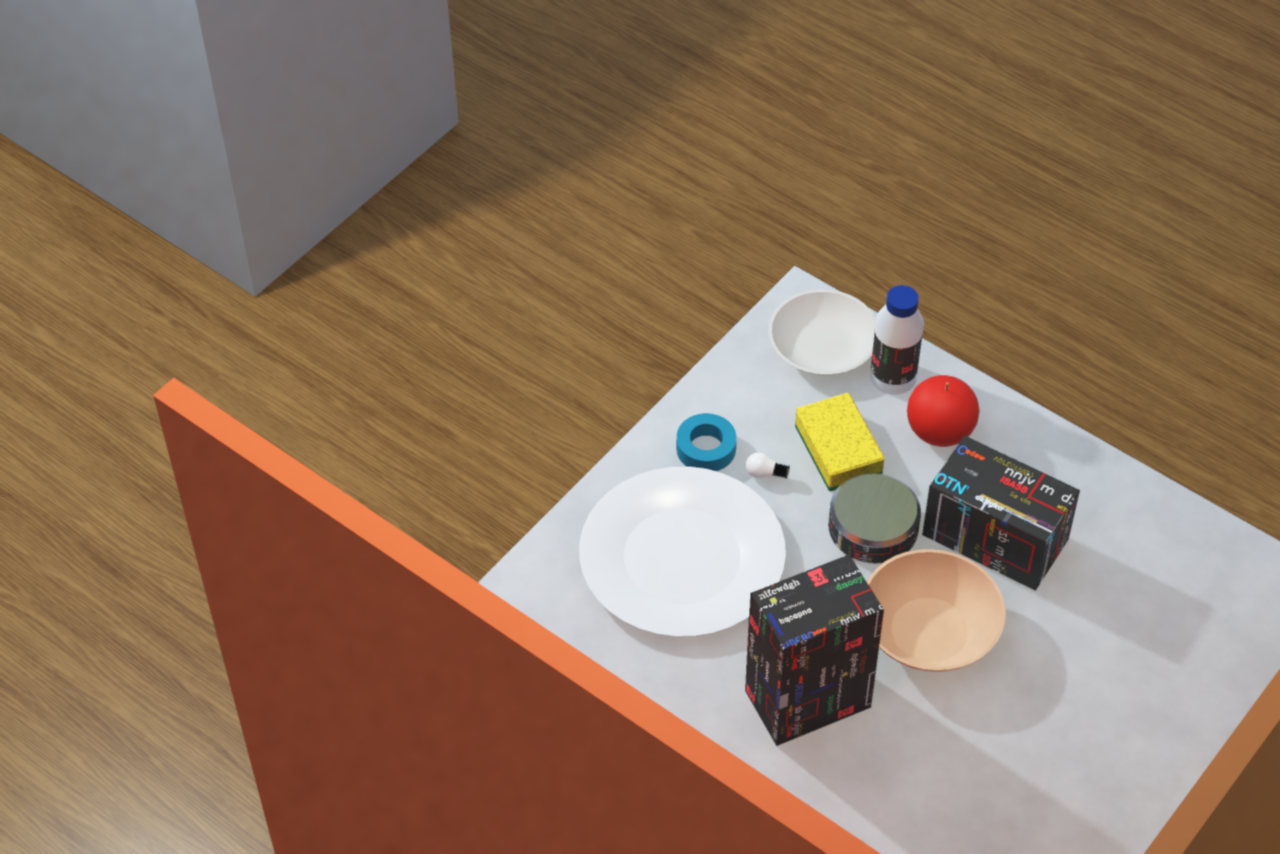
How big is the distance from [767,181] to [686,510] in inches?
61.70

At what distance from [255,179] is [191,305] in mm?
257

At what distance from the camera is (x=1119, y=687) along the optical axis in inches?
84.92

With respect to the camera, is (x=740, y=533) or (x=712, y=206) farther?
(x=712, y=206)

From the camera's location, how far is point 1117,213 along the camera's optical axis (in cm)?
371.8

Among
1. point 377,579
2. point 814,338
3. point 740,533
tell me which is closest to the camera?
point 377,579

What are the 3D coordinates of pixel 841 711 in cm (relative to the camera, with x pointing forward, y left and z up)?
(212.5, -17.8, -25.1)

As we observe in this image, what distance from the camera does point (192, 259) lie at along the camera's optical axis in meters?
3.672

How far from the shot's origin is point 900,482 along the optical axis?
225.6 centimetres

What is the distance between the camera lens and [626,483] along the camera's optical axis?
7.488 feet

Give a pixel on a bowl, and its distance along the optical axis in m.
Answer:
[823, 331], 2.411 m

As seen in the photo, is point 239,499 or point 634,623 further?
point 634,623

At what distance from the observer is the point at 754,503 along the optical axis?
2.268 metres

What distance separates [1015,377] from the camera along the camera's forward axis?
3519 mm

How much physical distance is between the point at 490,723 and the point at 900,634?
630 millimetres

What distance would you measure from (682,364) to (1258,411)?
83.6cm

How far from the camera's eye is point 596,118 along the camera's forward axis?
12.640 feet

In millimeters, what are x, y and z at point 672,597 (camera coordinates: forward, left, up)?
(2215, -30, -157)
